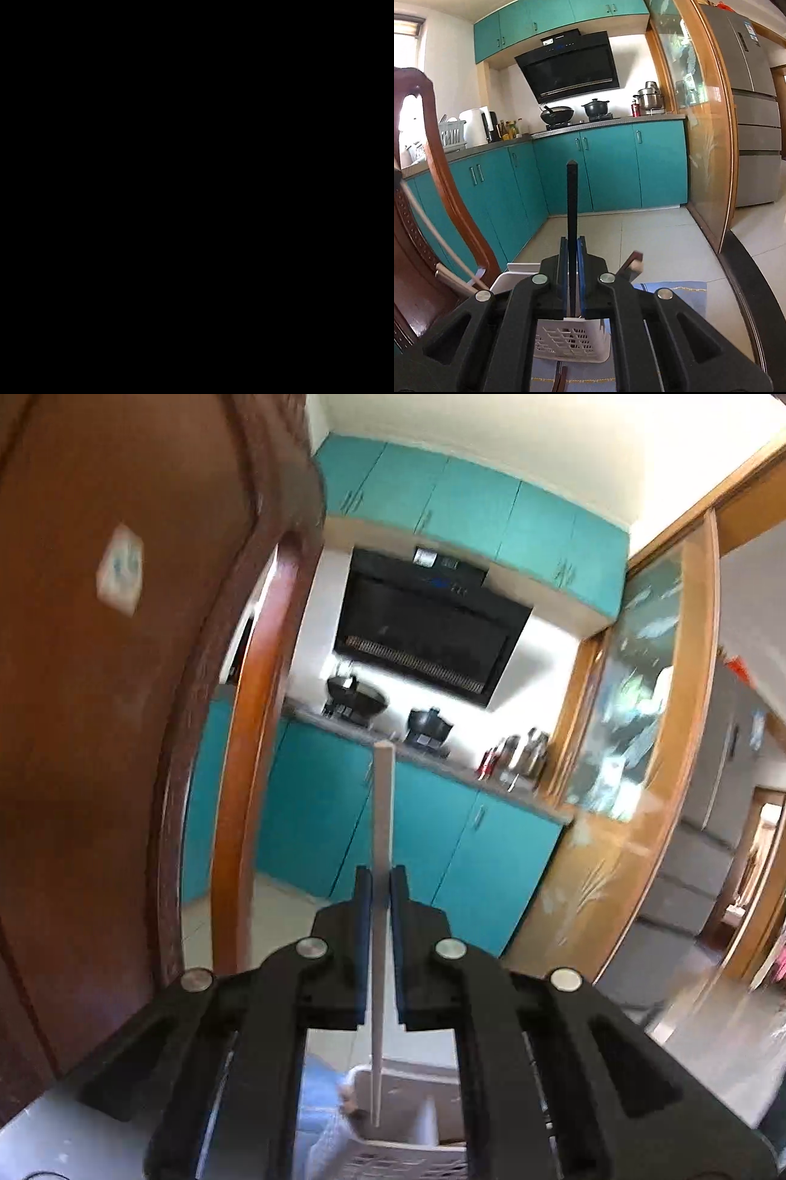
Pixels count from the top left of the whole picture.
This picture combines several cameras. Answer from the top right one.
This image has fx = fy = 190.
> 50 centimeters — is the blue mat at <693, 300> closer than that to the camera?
yes
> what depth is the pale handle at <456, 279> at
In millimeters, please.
Roughly 149 millimeters.
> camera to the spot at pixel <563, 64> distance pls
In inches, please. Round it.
Around 53 inches.
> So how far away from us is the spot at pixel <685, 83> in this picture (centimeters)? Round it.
It's 102 centimeters away.
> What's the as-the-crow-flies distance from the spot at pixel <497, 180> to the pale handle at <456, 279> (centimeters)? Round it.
My estimate is 94 centimeters.
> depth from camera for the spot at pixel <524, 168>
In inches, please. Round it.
Around 51 inches.
